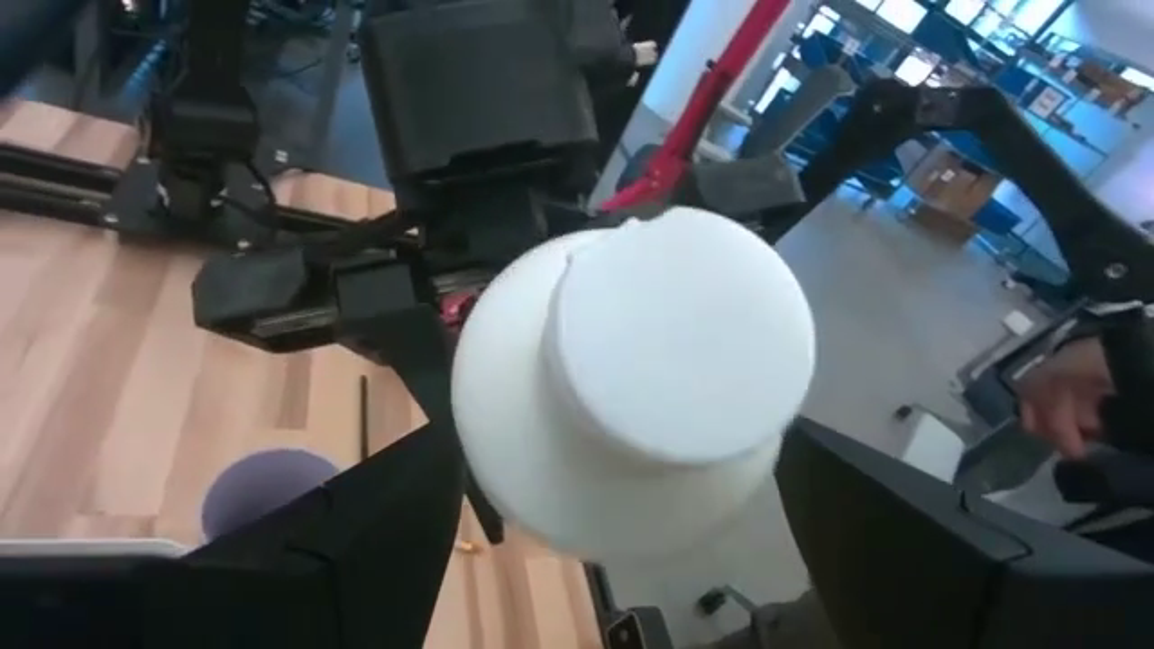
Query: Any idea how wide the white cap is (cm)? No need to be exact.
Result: I'd estimate 5 cm.
